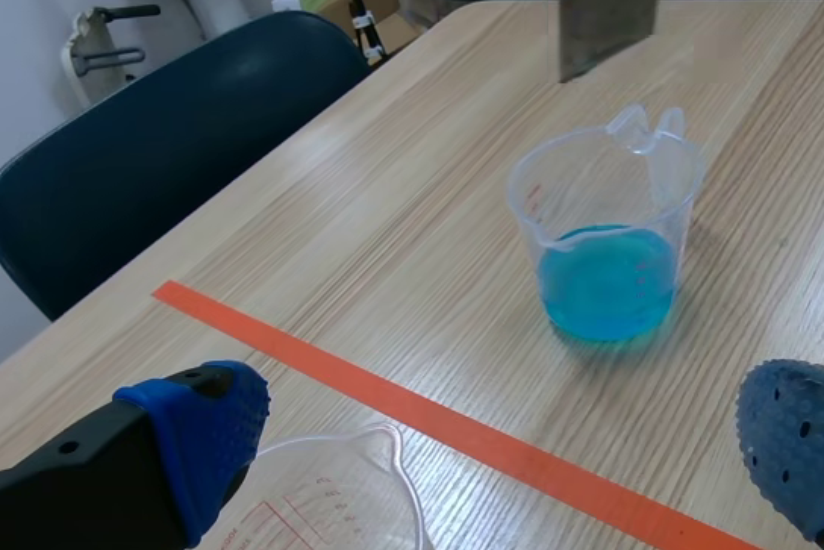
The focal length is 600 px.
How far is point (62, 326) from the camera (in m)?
0.465
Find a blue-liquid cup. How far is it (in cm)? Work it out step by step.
Location: (600, 197)
Endpoints: (588, 128), (654, 326)
Size in the image = √((654 - 588)² + (326 - 128)²) = 209 px
True size ≈ 11.1 cm
Depth = focal length × true size / size in the image = 600 × 11.1 / 209 = 31.9 cm
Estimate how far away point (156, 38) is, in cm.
212.5
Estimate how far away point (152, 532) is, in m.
0.085
